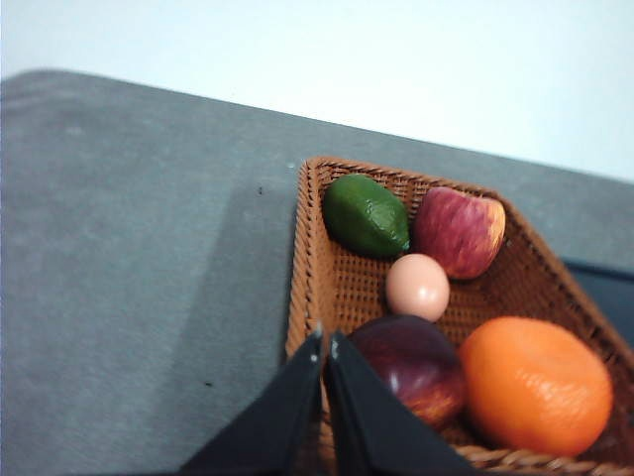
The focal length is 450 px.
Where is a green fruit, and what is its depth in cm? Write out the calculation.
Pixel: (366, 216)
Edges: (325, 191), (409, 247)
Span in pixels = sqrt((409 - 325)**2 + (247 - 191)**2) = 101 px
Real span ~ 8.3 cm
Depth = focal length * real span / span in pixels = 450 * 8.3 / 101 = 37.0 cm
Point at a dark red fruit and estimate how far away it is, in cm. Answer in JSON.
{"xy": [411, 366], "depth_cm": 20.4}
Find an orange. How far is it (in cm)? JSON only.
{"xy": [534, 384], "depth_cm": 21.5}
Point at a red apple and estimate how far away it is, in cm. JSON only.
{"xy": [458, 230], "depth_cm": 34.1}
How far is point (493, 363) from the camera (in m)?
0.227
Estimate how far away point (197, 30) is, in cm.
63.9
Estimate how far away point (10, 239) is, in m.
0.318
